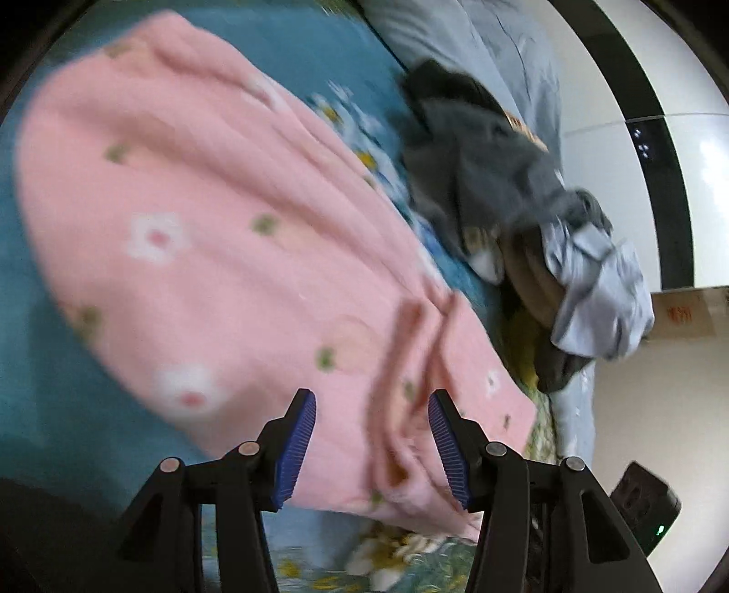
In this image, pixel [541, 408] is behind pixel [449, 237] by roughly 8.3 in.
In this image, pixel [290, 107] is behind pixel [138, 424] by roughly 1.5 in.
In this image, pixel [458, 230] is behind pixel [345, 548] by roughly 3.8 in.
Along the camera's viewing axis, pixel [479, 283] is 13.9 in out.
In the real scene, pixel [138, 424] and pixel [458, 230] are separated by 13.1 in, point to point.
